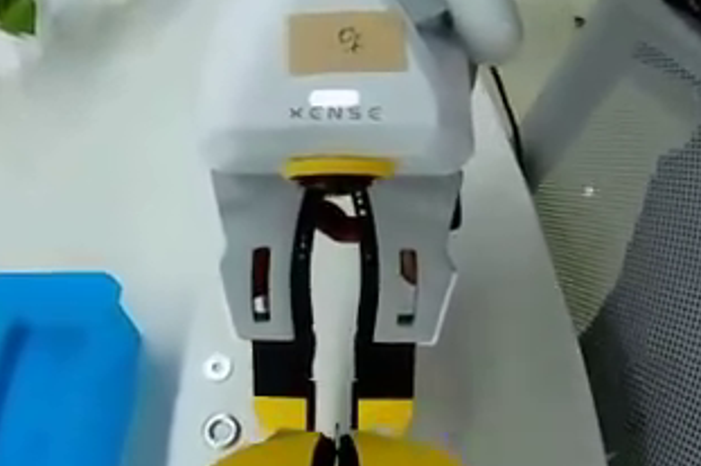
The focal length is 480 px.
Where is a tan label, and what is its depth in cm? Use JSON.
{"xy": [364, 41], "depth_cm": 9.5}
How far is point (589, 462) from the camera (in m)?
0.19
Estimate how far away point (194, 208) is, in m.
0.34
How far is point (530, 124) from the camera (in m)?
0.35
